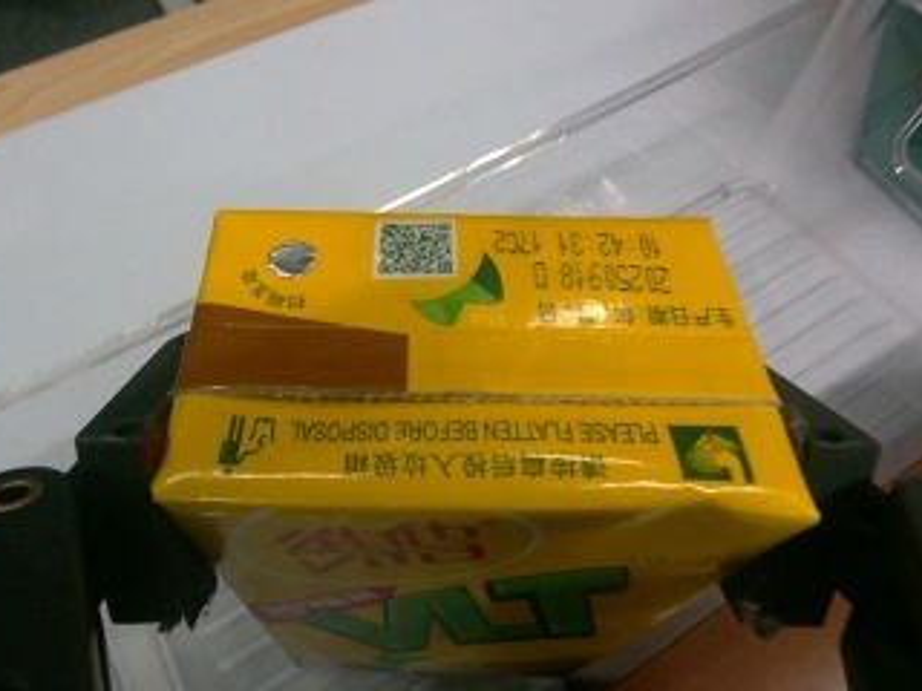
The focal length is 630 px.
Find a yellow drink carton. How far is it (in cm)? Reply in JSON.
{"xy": [482, 464], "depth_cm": 6.5}
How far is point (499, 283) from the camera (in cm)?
7.8
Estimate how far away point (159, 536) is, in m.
0.071
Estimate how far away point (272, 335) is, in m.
0.074
